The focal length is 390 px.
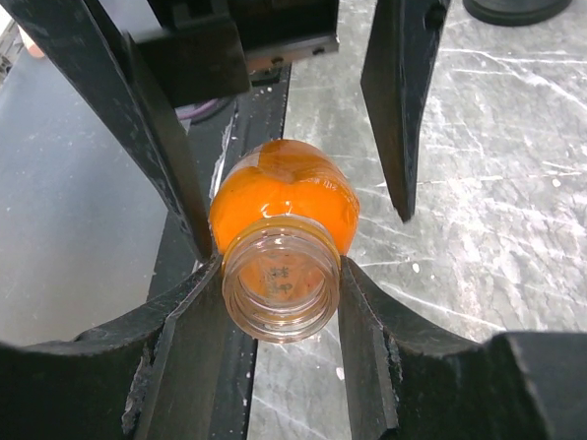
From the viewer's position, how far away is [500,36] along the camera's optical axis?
420 mm

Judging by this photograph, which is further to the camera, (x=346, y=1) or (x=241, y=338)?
(x=346, y=1)

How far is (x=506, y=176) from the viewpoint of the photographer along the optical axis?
344 mm

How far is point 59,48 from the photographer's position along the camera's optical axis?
11.4cm

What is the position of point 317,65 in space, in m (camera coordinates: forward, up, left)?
(0.472, 0.189, -0.030)

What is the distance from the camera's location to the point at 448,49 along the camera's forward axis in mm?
430

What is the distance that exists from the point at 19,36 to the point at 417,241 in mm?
788

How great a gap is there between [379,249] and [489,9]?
12.13 inches

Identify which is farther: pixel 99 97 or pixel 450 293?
pixel 450 293

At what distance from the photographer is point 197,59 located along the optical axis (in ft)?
0.509

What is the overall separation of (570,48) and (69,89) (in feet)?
2.135

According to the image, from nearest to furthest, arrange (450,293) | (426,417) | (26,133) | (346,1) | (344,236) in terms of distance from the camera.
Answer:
(426,417) → (344,236) → (450,293) → (346,1) → (26,133)

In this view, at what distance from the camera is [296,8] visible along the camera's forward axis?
159 mm

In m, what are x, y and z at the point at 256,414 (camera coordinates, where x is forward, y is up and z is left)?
(0.305, -0.154, 0.029)

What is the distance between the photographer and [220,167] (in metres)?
0.429

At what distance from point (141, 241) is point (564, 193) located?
40.3 cm

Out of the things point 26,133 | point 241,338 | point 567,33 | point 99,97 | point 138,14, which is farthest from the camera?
point 138,14

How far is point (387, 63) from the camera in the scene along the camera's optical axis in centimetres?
14.0

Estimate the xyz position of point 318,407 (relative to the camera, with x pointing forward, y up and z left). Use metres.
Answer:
(0.297, -0.144, -0.019)

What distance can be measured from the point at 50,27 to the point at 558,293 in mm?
344

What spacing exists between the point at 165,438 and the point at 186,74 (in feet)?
0.442

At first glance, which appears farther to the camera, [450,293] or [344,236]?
[450,293]

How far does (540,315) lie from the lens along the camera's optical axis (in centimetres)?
28.7
